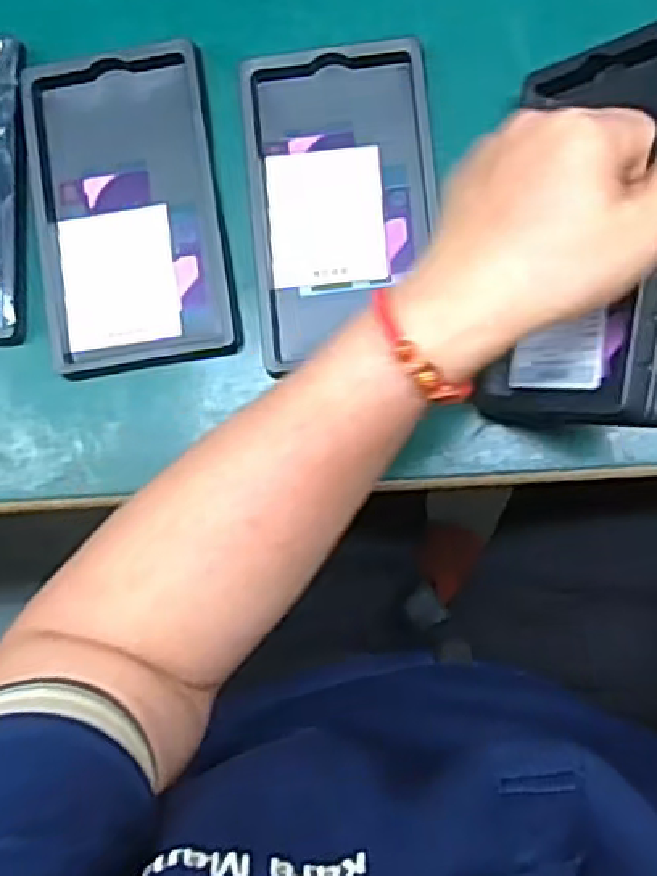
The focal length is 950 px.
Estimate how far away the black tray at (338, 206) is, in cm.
47.6
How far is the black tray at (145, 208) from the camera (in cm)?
48.0
